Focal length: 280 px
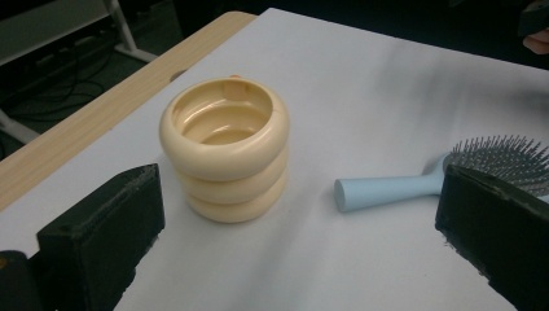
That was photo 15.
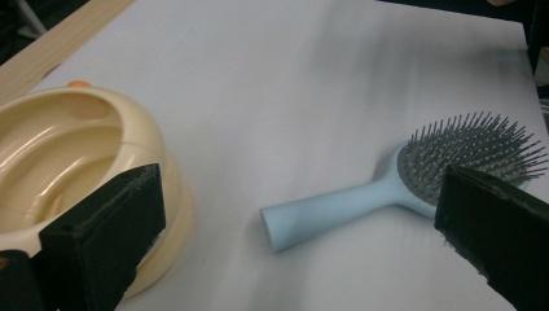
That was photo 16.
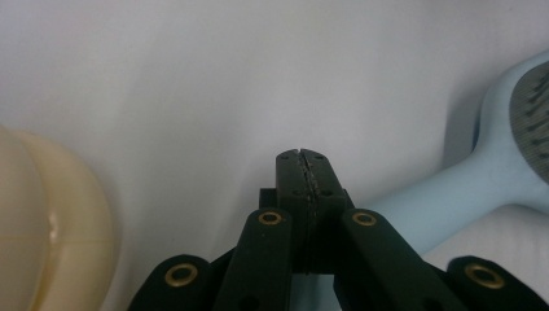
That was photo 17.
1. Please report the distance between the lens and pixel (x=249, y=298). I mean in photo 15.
about 0.222 meters
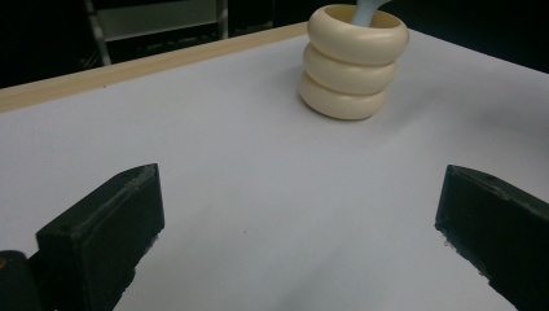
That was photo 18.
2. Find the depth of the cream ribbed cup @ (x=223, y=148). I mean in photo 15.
about 0.193 meters
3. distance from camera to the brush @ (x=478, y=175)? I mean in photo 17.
about 0.107 meters
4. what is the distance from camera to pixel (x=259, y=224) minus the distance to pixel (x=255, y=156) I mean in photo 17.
about -0.060 meters
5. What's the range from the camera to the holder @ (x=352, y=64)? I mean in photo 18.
about 0.271 meters
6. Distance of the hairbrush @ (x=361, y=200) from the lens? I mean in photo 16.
about 0.203 meters
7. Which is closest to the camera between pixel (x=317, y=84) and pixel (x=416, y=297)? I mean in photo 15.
pixel (x=416, y=297)
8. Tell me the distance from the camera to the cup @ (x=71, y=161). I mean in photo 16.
about 0.176 meters
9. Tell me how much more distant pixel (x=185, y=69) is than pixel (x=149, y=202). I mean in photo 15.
about 0.387 meters
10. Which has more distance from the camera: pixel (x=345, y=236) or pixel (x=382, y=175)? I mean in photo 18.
pixel (x=382, y=175)
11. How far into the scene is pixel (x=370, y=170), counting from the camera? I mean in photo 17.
about 0.125 meters
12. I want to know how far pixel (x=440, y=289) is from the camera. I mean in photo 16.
about 0.188 meters
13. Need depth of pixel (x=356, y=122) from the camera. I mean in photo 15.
about 0.351 meters
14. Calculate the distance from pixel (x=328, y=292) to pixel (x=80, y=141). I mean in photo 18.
about 0.242 meters
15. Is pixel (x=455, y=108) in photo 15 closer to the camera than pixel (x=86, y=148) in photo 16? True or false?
false
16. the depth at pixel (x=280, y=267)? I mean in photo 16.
about 0.194 meters
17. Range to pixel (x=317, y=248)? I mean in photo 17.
about 0.078 meters
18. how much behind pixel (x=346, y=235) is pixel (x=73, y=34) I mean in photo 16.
about 0.169 meters
